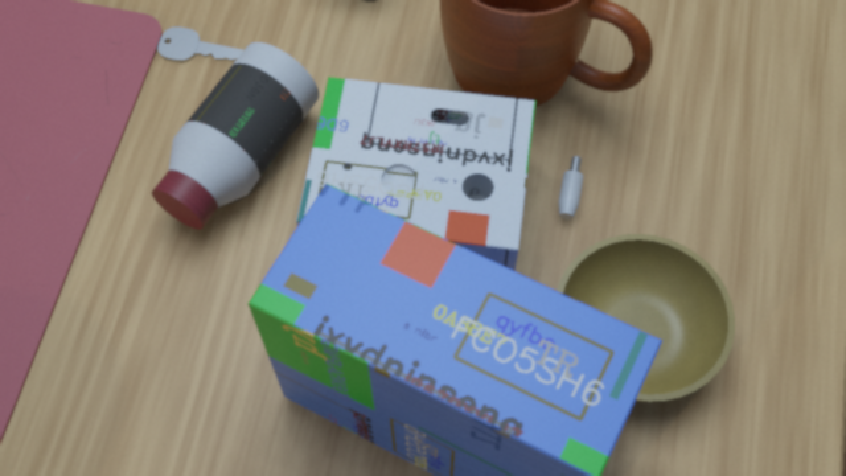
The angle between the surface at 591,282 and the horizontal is 50°.
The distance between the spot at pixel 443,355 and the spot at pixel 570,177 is 18.1 centimetres.
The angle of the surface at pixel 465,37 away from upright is 2°.
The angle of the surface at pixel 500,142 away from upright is 90°.
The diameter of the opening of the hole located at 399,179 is 1.6 centimetres.
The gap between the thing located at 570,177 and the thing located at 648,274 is 3.1 centimetres.
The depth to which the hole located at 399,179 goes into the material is 0.3 centimetres.
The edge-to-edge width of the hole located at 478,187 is 1.5 centimetres.
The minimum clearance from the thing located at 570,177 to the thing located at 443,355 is 8.7 centimetres.
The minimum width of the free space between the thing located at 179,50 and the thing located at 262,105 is 1.7 centimetres.
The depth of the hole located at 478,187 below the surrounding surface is 2.1 centimetres.
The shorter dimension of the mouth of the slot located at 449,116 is 0.8 centimetres.
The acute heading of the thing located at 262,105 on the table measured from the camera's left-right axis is 60°.
